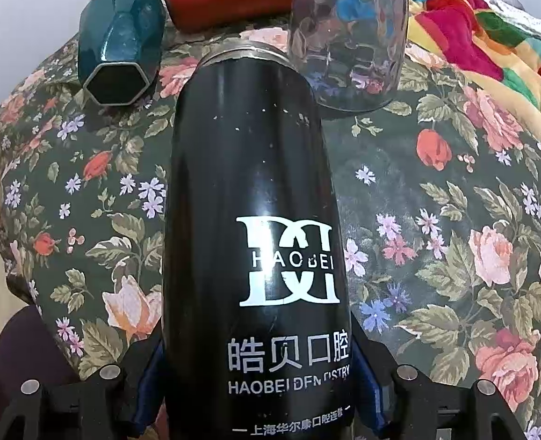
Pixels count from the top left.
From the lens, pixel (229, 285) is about 6.9 cm away.
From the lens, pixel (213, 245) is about 7.4 cm away.
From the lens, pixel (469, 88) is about 16.7 cm away.
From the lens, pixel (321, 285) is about 7.6 cm away.
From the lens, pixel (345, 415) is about 6.8 cm away.
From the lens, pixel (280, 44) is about 19.4 cm away.
